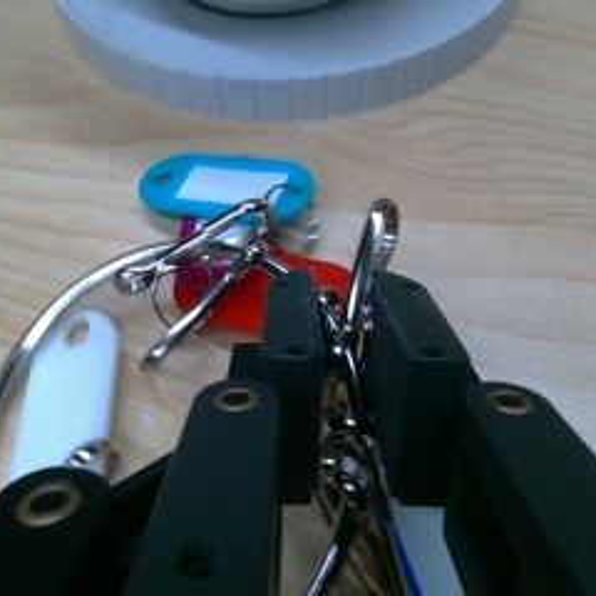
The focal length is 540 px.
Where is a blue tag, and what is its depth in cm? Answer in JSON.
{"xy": [194, 185], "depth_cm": 13.9}
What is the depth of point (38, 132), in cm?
16.2
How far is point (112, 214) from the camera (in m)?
0.146
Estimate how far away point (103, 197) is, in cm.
14.9
